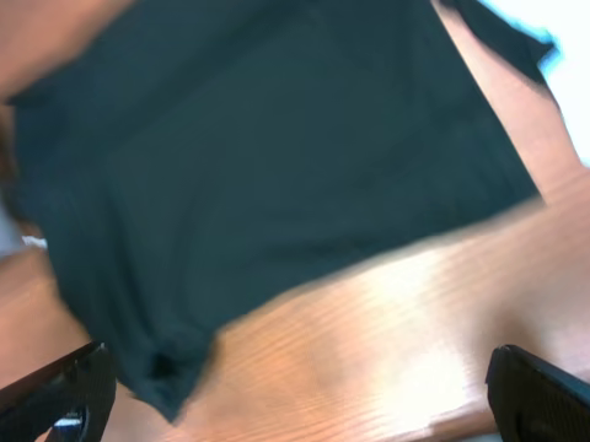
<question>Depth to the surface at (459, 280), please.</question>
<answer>39.0 centimeters.</answer>
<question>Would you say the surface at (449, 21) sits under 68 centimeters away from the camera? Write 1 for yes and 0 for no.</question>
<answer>1</answer>
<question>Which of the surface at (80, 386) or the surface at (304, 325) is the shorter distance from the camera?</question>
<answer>The surface at (80, 386).</answer>
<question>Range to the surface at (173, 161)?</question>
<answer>51.2 centimeters.</answer>
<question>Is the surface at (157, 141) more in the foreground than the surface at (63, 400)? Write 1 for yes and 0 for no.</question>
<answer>0</answer>
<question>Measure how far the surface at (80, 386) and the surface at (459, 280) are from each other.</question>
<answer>37.2 centimeters.</answer>
